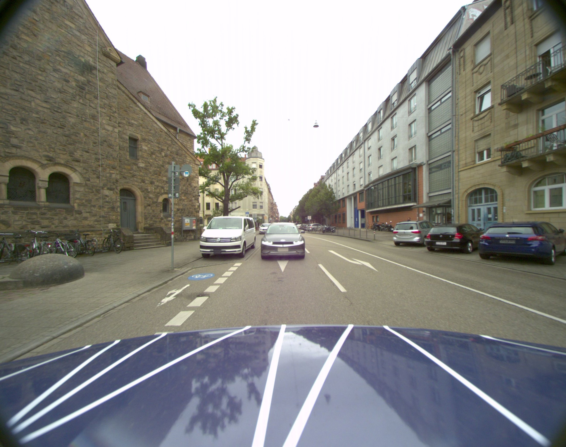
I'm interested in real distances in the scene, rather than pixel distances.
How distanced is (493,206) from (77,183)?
81.5 feet

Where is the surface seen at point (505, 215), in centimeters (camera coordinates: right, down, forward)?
(1421, -68, 1276)

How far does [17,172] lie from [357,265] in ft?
47.0

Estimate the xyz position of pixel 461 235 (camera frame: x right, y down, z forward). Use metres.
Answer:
(8.18, 0.43, 9.19)

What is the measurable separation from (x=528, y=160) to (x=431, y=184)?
9646mm

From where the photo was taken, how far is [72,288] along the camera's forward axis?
5.24 m

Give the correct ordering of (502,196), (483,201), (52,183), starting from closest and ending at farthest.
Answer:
(52,183)
(502,196)
(483,201)

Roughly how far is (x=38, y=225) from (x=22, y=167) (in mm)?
2403

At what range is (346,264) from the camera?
7866 mm

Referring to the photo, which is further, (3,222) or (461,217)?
(461,217)

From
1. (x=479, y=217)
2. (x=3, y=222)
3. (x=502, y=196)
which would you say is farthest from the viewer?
(x=479, y=217)

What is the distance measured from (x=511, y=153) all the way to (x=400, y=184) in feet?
37.1

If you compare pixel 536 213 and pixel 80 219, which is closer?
pixel 80 219

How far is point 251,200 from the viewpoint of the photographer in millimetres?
51499

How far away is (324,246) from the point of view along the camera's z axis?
46.5ft

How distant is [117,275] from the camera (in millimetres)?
6437

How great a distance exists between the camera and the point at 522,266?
7.18m

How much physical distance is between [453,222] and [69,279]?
22.9 meters

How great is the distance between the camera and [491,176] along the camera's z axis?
44.8ft

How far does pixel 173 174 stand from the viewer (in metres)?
6.63

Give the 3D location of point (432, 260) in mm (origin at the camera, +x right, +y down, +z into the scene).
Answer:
(6725, 1557, 9041)

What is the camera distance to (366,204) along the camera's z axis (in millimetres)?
34251

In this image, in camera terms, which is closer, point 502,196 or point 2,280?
point 2,280
